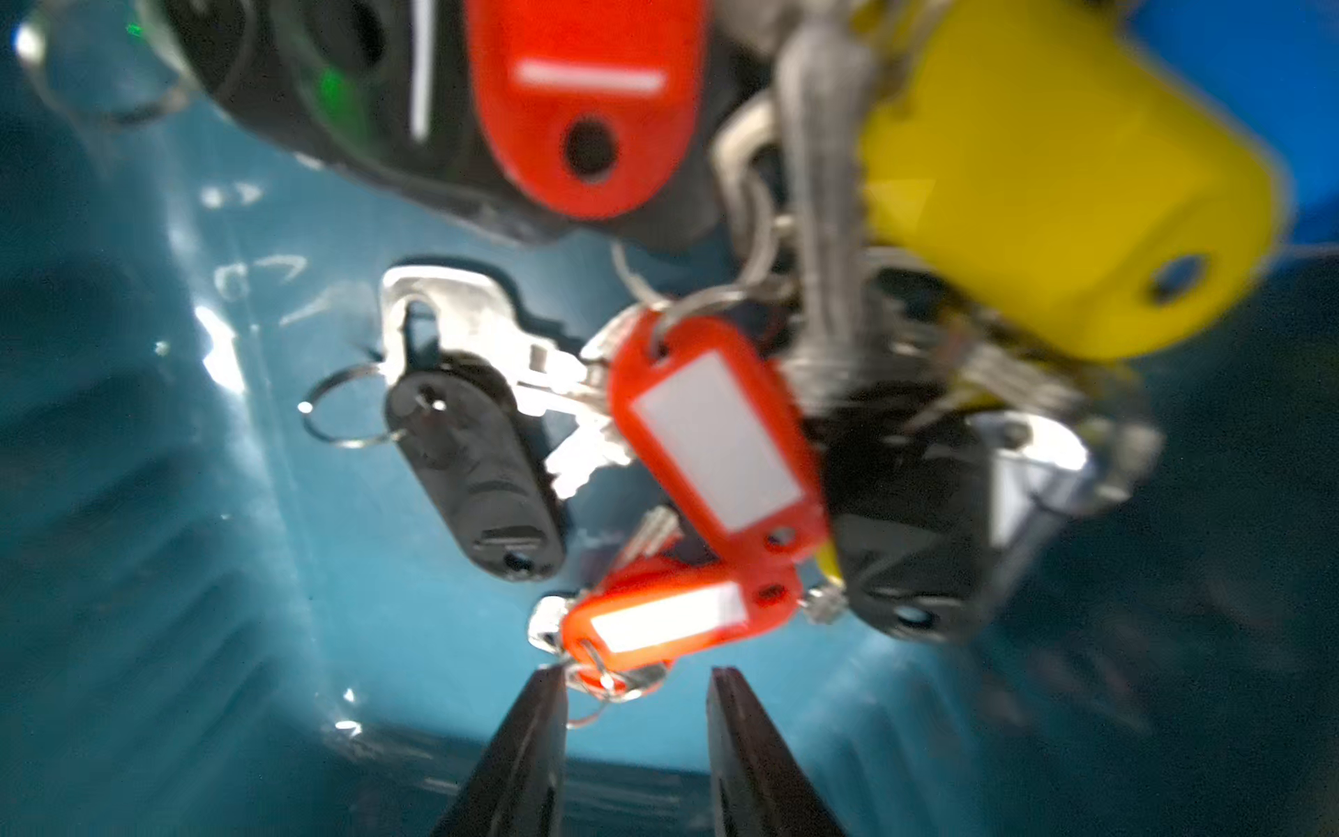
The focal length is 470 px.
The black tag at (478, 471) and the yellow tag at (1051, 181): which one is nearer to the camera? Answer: The yellow tag is closer to the camera.
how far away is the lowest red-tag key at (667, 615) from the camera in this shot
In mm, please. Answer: 90 mm, roughly.
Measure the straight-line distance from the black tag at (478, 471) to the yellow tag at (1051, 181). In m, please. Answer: ~0.08 m
